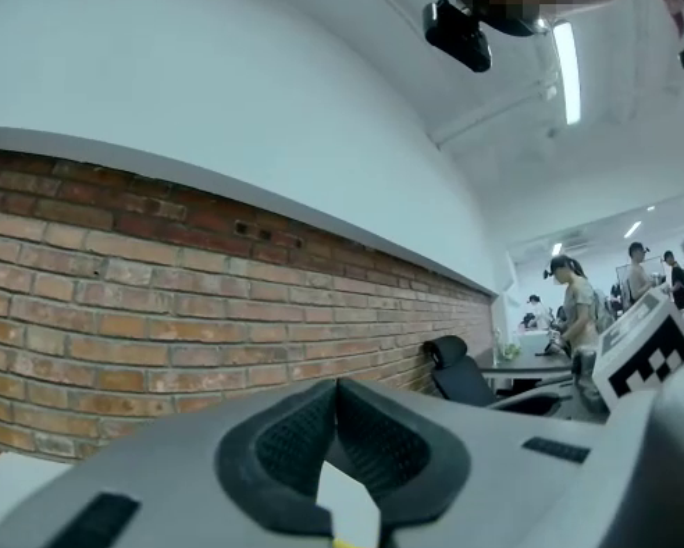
Between point (481, 181) and point (227, 413), the one that lies farther from the camera is point (481, 181).
Point (227, 413) and point (481, 181) sit about 370.6 centimetres from each other.
Point (225, 209) lies at a distance from point (419, 342) of about 104.8 centimetres.
The camera sees point (357, 373) at a depth of 71.8 centimetres.
Judging by eye, point (225, 209) is 52.4 centimetres from the camera.
distance from point (499, 262) to point (357, 373) is roughly 288.4 centimetres
Between point (499, 262) and point (218, 230), the more distant from the lens is point (499, 262).
